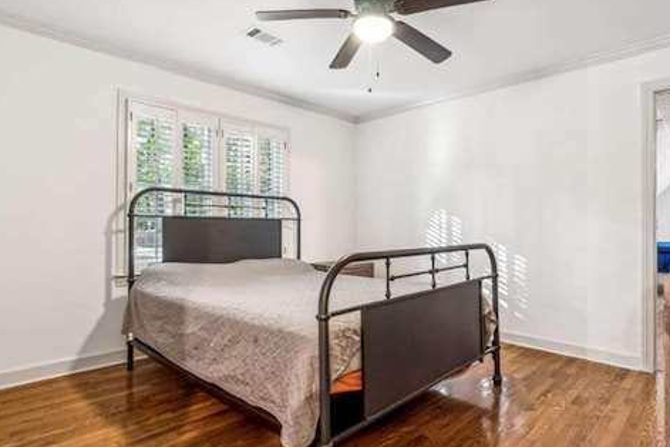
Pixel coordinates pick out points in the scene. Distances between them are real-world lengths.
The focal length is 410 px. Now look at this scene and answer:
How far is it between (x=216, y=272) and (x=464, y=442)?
87.4 inches

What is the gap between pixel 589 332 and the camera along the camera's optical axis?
11.1 feet

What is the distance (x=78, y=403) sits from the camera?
276 centimetres

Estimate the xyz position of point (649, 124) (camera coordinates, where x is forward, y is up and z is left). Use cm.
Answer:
(311, 79, -252)

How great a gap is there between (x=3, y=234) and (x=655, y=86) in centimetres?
502

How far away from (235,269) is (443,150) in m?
2.62

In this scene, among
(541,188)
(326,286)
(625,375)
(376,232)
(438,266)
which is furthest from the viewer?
(376,232)

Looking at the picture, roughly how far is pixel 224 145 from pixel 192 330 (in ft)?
7.33

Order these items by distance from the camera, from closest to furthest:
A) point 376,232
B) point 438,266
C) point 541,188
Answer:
1. point 541,188
2. point 438,266
3. point 376,232

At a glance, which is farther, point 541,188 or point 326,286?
point 541,188

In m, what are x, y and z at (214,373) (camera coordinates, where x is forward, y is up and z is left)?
(2.25, -0.82, 0.65)

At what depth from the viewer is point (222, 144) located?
13.7ft

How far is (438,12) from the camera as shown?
9.06 ft

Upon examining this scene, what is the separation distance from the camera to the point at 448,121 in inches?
177

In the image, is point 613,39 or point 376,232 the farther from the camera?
point 376,232

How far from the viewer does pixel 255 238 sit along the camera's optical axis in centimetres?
416

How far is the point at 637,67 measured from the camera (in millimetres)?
3171

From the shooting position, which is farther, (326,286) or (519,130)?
(519,130)

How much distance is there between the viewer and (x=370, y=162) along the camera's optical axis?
5372 mm

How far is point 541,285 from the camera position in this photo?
12.2 feet

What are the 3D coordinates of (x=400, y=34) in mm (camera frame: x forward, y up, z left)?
(2456, 1144, -403)

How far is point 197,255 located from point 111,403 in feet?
4.49

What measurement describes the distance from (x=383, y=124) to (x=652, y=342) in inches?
143
